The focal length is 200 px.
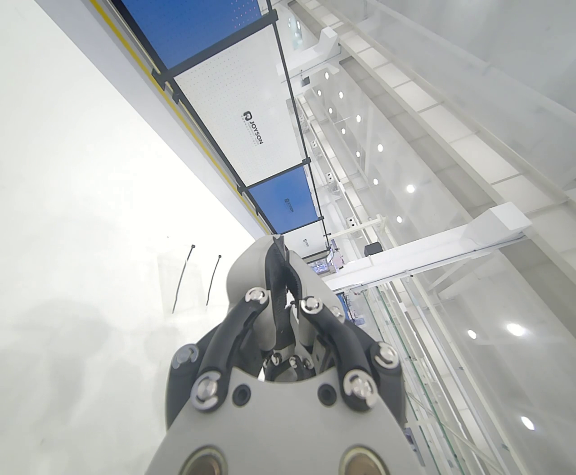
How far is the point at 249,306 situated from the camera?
9.0cm

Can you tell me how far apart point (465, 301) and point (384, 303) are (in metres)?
1.426

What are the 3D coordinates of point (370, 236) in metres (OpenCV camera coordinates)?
(2.003, -0.055, 4.415)

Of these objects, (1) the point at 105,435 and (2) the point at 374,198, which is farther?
(2) the point at 374,198

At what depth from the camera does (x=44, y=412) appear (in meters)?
0.139

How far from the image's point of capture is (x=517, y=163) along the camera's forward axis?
7.304 ft

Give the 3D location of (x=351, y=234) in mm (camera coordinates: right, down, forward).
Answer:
(1596, -105, 4466)

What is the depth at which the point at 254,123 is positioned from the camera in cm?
148.1

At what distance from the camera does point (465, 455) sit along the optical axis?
137.65 inches

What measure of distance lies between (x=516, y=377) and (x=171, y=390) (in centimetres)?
453.4

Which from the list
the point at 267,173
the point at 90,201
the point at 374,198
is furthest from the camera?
the point at 374,198

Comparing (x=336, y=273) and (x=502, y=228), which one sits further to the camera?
(x=336, y=273)

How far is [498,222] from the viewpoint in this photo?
1976 mm

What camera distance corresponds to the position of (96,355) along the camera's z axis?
0.178 meters

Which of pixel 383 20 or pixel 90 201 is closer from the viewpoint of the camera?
pixel 90 201

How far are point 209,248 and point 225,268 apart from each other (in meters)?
0.064

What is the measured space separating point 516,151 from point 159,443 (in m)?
3.589

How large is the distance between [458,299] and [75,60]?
14.971 feet

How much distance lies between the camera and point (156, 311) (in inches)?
9.87

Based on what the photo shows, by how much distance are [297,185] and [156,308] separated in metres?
1.917

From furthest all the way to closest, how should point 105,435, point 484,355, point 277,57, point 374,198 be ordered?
1. point 374,198
2. point 484,355
3. point 277,57
4. point 105,435

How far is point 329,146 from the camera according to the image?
196.61 inches

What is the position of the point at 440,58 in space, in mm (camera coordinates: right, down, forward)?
(2121, -2395, 2647)
